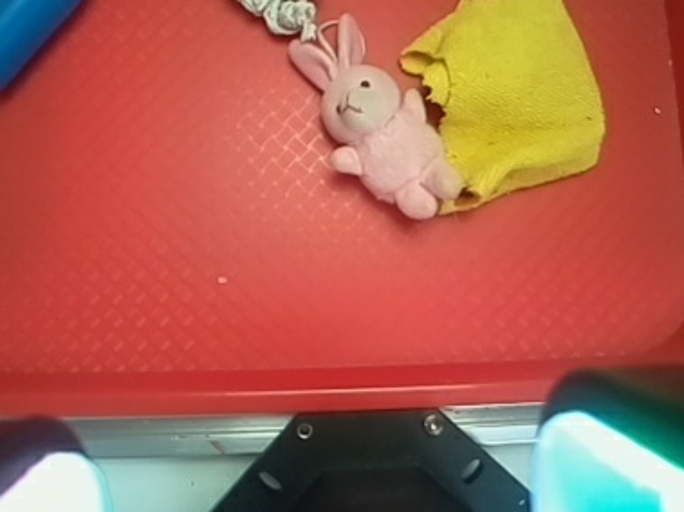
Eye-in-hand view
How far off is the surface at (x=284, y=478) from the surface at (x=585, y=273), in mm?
173 millimeters
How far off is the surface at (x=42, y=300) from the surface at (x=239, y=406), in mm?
108 millimeters
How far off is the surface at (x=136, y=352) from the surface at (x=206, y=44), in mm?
155 millimeters
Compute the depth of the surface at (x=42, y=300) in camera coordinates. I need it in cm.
Close to 27.9 centimeters.
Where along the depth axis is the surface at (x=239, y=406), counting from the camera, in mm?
272 millimeters, roughly.
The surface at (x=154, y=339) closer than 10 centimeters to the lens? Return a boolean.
False
